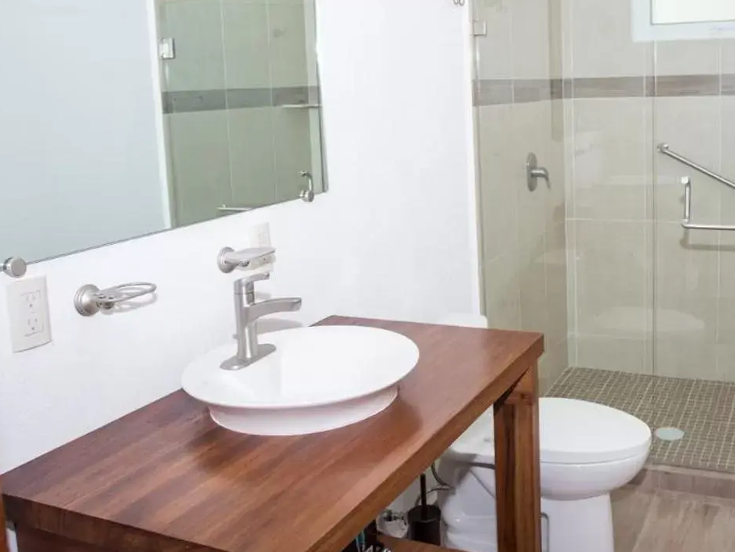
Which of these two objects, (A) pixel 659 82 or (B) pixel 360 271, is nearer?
(B) pixel 360 271

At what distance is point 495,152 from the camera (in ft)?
10.3

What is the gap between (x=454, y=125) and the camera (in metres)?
2.88

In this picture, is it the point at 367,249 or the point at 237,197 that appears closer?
the point at 237,197

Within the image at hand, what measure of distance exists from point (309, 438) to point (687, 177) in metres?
2.61

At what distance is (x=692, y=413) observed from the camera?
3363 millimetres

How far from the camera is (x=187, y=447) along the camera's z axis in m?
1.49

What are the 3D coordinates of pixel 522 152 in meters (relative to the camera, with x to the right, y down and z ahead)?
(0.58, -0.47, 3.36)

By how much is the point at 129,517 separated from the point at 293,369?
1.77 feet

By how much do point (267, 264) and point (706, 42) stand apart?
239 cm

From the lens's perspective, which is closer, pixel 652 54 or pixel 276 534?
pixel 276 534

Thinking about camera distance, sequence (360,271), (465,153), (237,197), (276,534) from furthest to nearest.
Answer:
(465,153) → (360,271) → (237,197) → (276,534)

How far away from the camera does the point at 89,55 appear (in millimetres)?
1601

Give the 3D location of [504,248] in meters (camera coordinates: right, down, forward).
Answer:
(0.50, -0.10, 3.25)

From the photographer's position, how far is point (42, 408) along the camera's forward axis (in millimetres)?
1518

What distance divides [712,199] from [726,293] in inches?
15.6

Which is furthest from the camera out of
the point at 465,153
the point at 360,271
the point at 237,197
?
the point at 465,153

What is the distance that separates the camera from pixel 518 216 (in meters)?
3.35

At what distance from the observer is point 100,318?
5.27ft

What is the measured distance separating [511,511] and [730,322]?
2050 millimetres

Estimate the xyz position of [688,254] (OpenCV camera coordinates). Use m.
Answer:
(1.34, -0.09, 3.62)

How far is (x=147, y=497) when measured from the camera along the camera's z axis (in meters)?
1.32

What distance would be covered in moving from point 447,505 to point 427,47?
4.36ft
